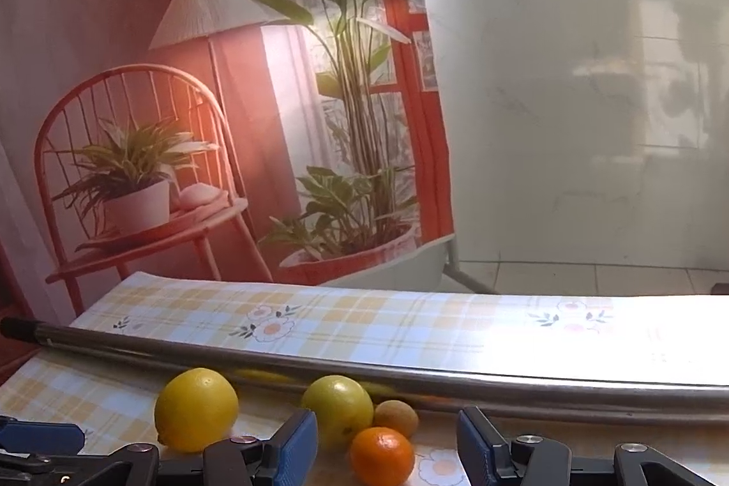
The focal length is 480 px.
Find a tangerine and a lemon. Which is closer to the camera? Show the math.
Tangerine: at (382, 457), depth ≈ 25.6 cm
Lemon: at (198, 405), depth ≈ 29.6 cm
Compare the depths: 25.6 < 29.6
Closer to the camera: tangerine
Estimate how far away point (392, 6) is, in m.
0.905
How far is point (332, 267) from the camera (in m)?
1.105
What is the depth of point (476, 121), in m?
1.227
